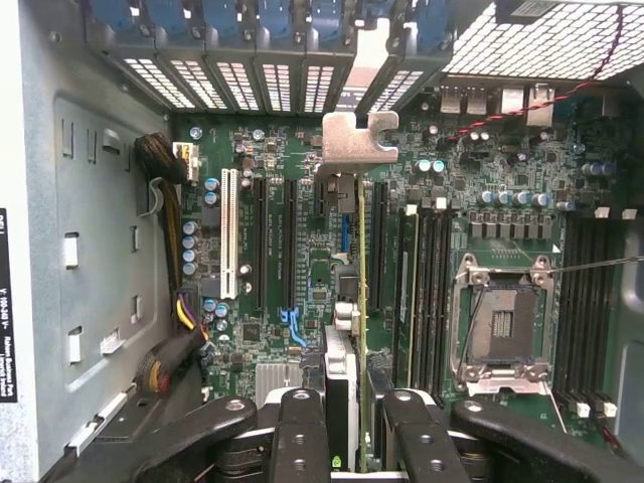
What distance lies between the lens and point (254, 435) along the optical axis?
0.097 m

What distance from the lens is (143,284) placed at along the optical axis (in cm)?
22.9

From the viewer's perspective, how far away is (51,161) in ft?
0.458

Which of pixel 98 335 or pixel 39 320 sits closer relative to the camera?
pixel 39 320

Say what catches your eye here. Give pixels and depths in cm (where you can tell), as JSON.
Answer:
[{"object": "gpu", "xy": [361, 253]}, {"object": "open processor socket", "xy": [501, 321], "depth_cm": 28.9}, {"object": "green motherboard", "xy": [303, 272], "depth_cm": 27.9}]

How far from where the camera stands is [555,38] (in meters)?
0.186

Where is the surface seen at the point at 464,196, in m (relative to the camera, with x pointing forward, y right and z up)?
(0.282, 0.102, 0.035)

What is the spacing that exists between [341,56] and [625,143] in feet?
0.804

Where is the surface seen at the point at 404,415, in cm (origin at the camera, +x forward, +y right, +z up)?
(9.9, 2.1, -4.2)

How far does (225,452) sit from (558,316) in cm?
28.1

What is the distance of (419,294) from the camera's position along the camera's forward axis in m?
0.282

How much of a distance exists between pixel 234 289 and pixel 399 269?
0.115 metres

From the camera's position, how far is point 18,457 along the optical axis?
0.133 metres

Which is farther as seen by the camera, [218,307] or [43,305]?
[218,307]

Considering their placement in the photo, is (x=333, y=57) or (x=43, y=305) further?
(x=333, y=57)

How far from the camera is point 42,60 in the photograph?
5.25 inches

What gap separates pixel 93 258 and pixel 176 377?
3.62 inches

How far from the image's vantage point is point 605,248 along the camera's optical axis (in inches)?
11.43
